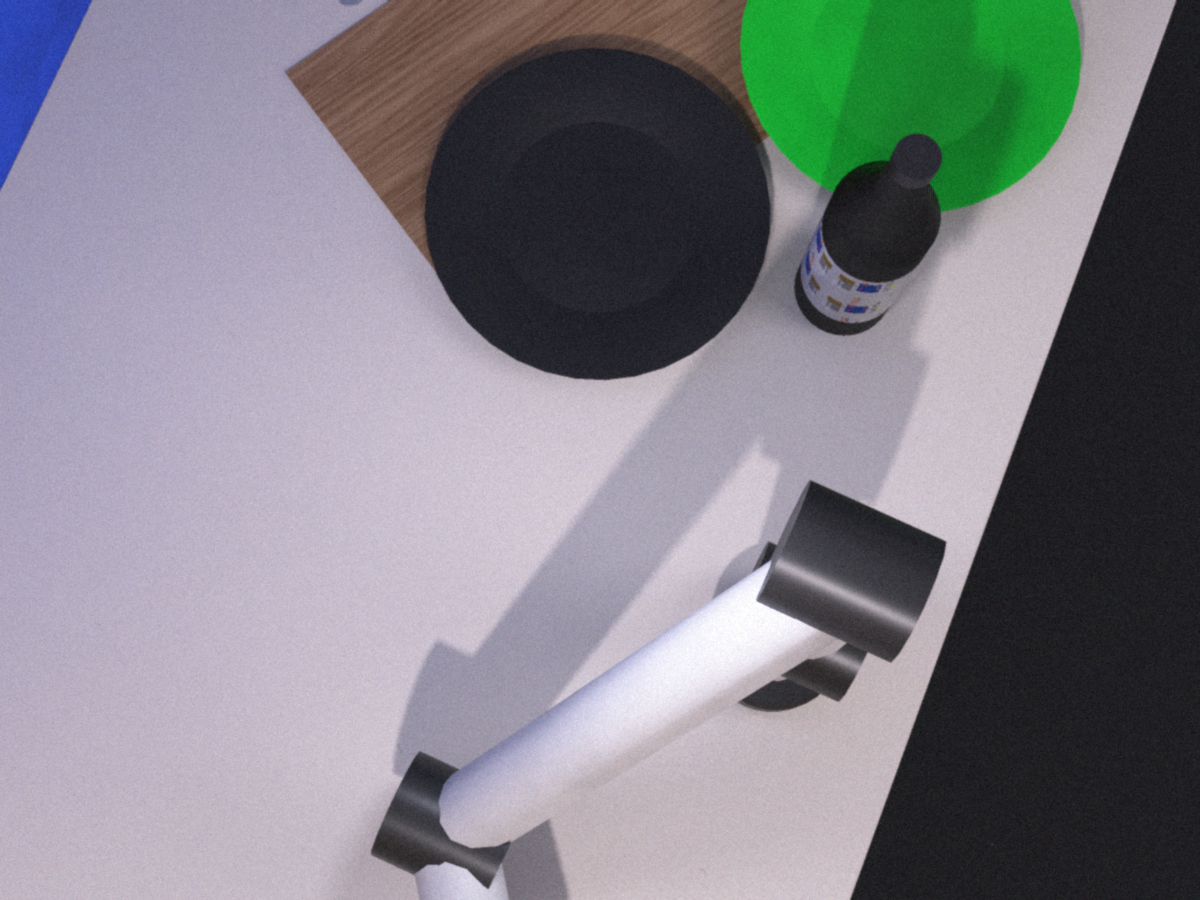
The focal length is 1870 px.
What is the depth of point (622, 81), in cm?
145.7
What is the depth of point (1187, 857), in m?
2.261
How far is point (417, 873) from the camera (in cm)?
126.0
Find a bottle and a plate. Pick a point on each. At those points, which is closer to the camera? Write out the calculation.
Bottle: pixel (871, 239), depth: about 123.6 cm
Plate: pixel (597, 214), depth: about 144.5 cm
Compare the depths: 123.6 < 144.5
Answer: bottle
